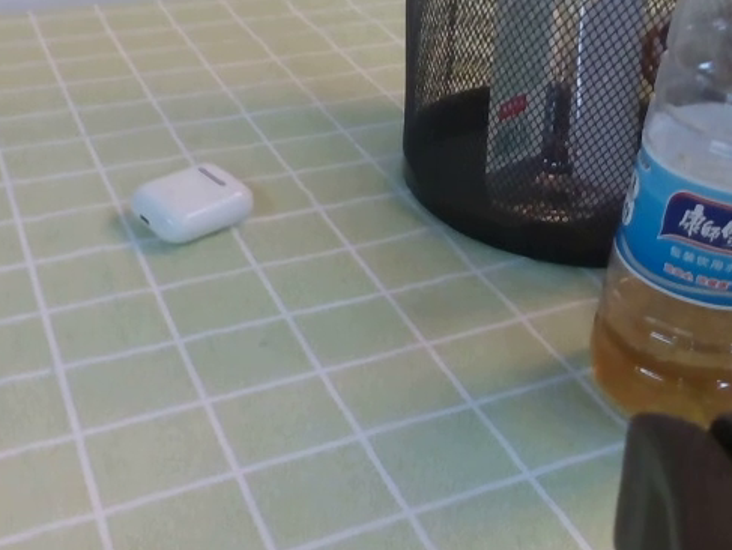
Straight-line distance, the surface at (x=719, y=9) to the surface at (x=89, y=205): 0.319 metres.
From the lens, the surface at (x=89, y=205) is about 0.470 metres away.
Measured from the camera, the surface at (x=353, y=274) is 0.429 metres away.
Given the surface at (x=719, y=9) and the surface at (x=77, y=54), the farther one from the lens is the surface at (x=77, y=54).
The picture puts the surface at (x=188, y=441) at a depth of 0.337 metres.
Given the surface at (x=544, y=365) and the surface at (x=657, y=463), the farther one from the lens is the surface at (x=544, y=365).
